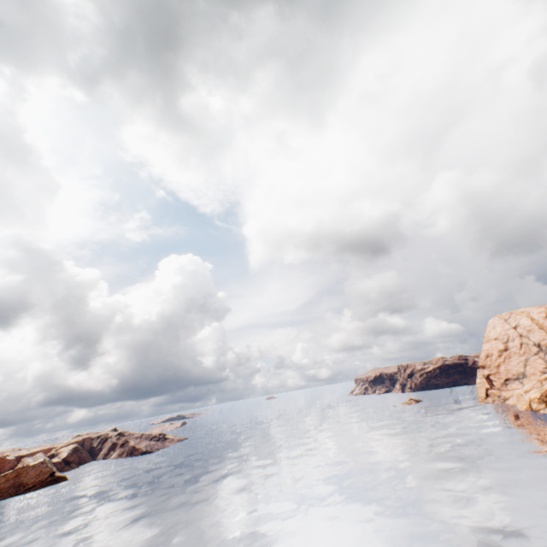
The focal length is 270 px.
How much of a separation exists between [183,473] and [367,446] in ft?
154

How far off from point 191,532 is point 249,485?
16.7 m

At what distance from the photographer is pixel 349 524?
33.8 m

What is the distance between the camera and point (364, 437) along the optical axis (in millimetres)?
74375

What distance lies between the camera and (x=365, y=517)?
3472 cm

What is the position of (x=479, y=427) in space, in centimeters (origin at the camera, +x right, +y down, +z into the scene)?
(4844, 3621, 6419)

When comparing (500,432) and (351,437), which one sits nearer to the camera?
(500,432)

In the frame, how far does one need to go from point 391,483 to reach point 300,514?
15.5 metres

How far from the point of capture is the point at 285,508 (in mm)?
41250

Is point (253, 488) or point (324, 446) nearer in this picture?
point (253, 488)

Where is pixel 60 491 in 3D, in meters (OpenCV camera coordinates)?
(-58.23, 59.63, 74.69)

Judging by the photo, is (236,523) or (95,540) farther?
(95,540)

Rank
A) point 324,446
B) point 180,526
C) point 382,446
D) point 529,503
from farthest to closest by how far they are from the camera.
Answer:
point 324,446
point 382,446
point 180,526
point 529,503

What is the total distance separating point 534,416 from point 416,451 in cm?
3446

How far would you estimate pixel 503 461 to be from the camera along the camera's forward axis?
4350cm

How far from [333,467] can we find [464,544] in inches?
1258

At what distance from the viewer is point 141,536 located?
40562 mm

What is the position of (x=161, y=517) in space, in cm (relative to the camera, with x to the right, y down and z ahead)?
(-1886, 4096, 4591)

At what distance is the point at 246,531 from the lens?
3656 cm

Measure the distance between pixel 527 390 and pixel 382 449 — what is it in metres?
46.8

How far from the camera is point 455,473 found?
42.4 meters

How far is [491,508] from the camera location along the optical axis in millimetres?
31797

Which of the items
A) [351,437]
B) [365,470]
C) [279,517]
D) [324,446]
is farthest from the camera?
[351,437]
